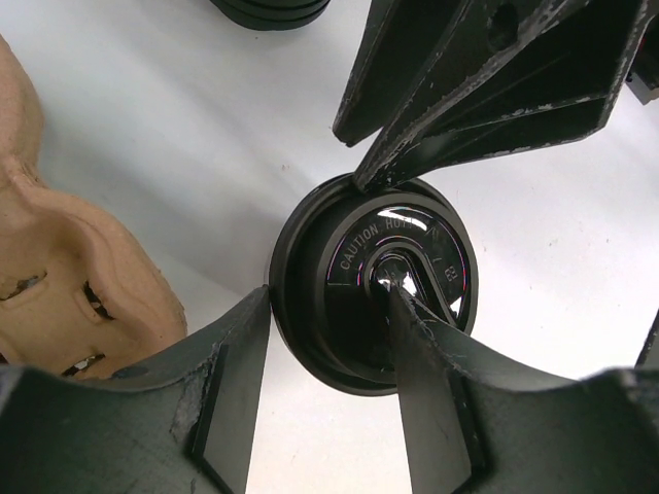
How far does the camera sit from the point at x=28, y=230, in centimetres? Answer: 15.8 centimetres.
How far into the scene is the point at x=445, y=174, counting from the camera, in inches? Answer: 11.3 inches.
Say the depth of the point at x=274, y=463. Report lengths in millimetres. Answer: 237 millimetres.
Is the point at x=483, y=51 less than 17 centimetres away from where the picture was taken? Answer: Yes.
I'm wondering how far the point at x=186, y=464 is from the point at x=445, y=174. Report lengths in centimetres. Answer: 25.8 centimetres.
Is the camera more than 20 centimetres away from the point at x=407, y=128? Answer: No.
